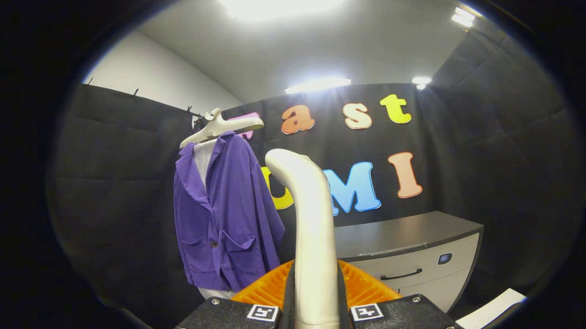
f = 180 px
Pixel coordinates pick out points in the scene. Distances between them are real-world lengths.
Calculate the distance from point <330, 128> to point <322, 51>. Around 184 centimeters
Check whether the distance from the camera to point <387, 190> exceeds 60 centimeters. Yep
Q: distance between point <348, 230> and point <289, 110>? Around 98 centimeters
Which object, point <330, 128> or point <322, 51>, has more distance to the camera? Point <322, 51>
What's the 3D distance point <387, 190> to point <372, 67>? Around 254 centimeters
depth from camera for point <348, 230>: Around 58 centimeters
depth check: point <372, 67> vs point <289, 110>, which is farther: Point <372, 67>
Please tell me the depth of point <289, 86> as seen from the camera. Around 297 centimeters
